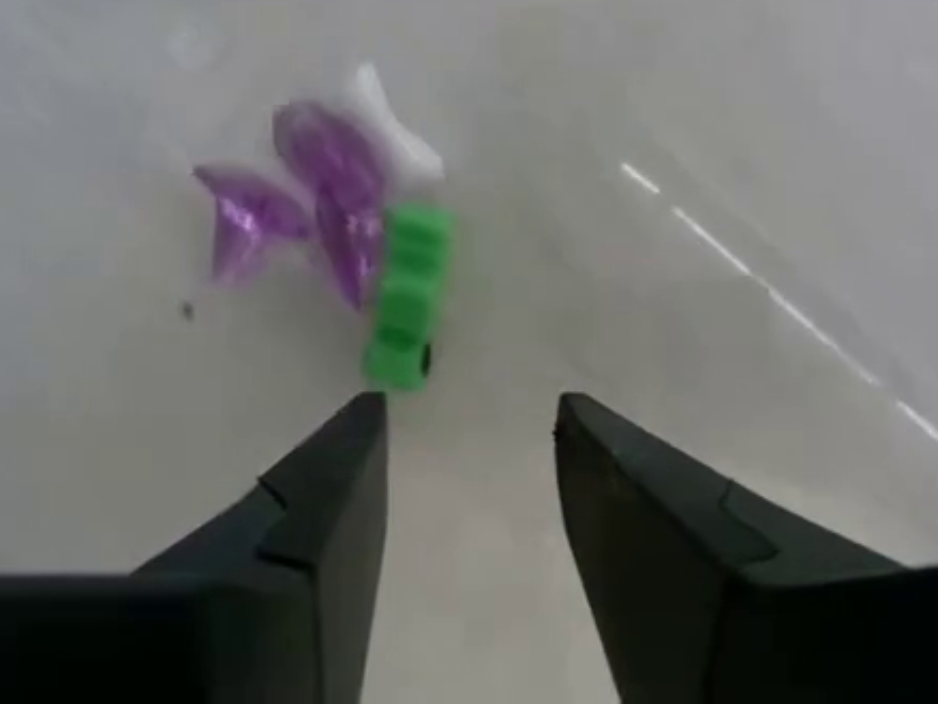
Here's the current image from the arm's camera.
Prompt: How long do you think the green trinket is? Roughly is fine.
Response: approximately 4cm

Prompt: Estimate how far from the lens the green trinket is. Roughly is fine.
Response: approximately 13cm

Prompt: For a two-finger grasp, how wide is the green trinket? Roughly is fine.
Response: approximately 1cm

